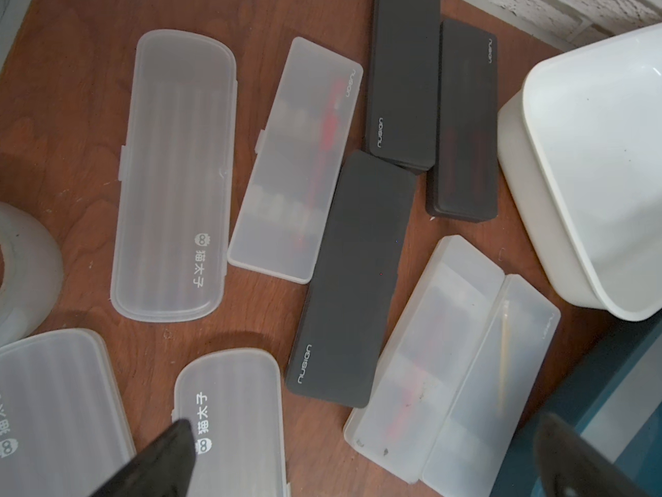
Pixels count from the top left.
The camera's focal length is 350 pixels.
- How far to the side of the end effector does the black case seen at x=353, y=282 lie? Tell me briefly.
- Best guess: 0.013 meters left.
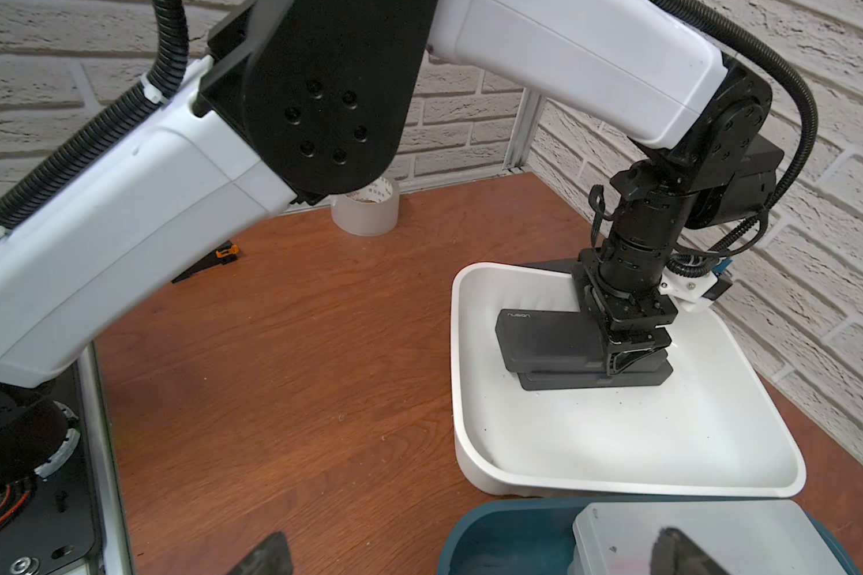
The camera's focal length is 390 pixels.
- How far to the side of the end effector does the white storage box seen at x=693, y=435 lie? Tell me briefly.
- Best guess: 0.250 meters right.
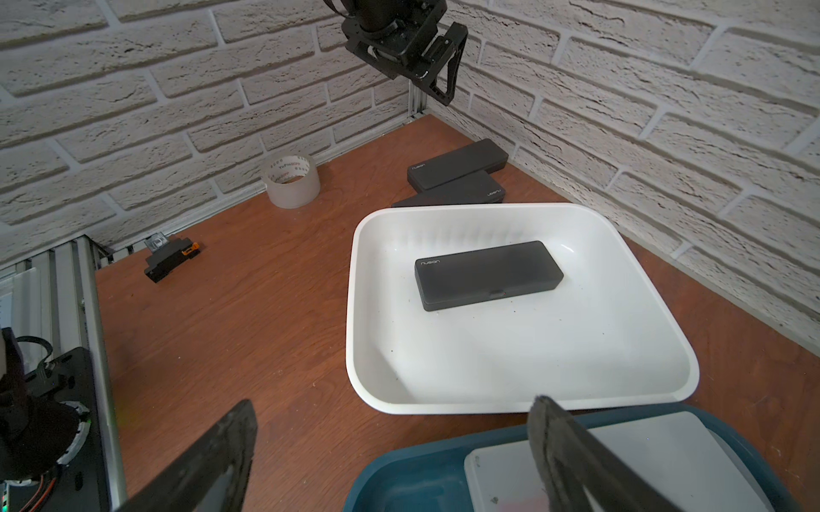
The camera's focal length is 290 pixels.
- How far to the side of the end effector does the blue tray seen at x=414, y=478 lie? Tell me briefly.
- Best guess: 0.017 meters right.
